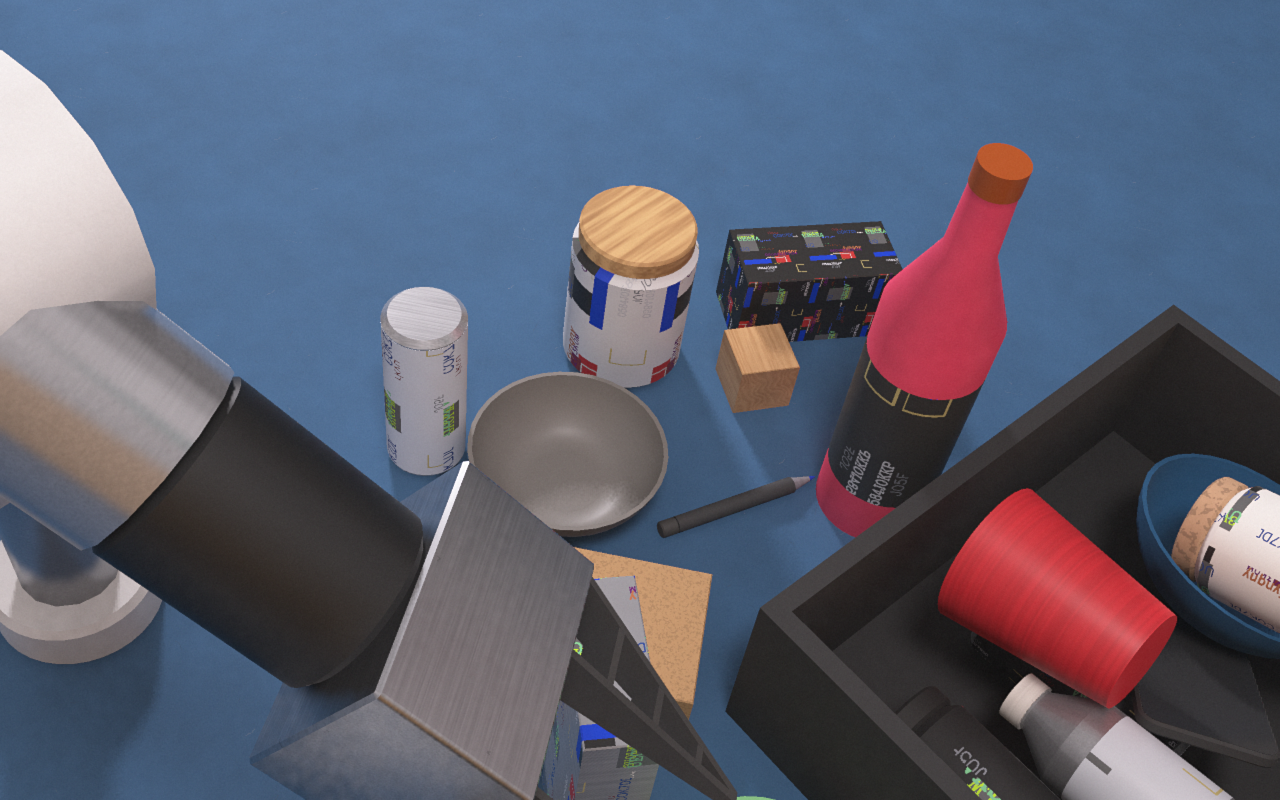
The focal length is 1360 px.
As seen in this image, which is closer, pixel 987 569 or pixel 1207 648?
pixel 987 569

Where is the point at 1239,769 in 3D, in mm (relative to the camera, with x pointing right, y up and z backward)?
(369, -228, -835)

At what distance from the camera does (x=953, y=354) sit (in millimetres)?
778

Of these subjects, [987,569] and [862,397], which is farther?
[862,397]

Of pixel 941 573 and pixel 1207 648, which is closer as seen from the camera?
pixel 1207 648

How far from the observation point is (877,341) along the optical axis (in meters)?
0.809

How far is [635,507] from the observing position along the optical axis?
2.841 feet

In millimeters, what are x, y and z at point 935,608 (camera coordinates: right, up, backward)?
(193, -136, -887)

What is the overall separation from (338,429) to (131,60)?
450 millimetres

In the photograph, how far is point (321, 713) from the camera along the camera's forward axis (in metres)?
0.332

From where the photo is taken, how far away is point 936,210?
1.152 meters

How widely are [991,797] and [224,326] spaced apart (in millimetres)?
611

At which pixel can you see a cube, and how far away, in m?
(757, 367), 0.953 m

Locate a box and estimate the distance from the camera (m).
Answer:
[806,278], 0.982 m

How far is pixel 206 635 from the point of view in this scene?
2.690ft

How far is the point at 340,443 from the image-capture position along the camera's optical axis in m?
0.924

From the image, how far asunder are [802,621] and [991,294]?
0.701 feet

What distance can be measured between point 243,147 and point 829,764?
0.689 meters

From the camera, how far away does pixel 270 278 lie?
1.016 metres
